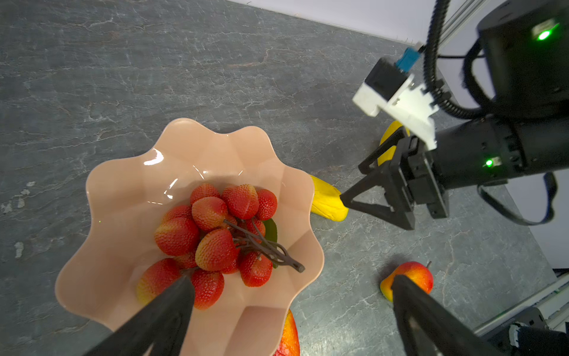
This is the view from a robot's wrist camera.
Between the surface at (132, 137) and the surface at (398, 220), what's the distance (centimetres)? 35.6
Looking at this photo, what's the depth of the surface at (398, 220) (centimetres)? 20.1
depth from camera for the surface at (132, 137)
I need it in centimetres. 28.5
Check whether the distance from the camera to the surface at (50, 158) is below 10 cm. No
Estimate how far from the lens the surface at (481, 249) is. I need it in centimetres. 42.0
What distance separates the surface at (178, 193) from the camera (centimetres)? 25.8
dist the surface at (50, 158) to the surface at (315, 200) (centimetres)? 34.1
